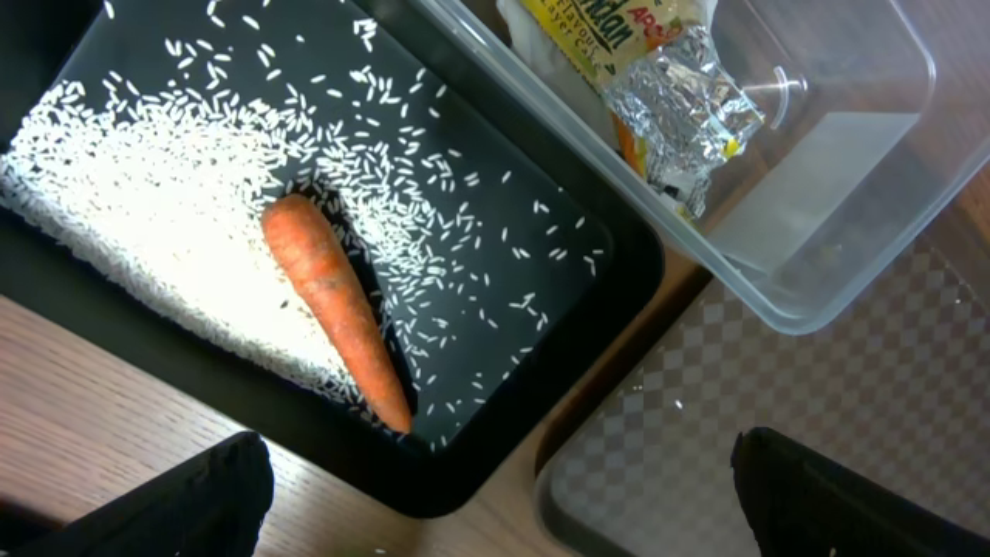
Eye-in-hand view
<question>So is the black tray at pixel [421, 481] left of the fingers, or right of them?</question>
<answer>Left</answer>
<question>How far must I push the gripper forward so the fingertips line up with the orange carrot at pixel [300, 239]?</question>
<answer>About 13 cm</answer>
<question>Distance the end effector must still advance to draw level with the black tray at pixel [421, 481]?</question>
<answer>About 13 cm</answer>
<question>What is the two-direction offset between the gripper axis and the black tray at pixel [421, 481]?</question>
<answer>Left: 4 cm and down: 15 cm</answer>
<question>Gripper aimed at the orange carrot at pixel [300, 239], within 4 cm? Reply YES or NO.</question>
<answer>NO</answer>
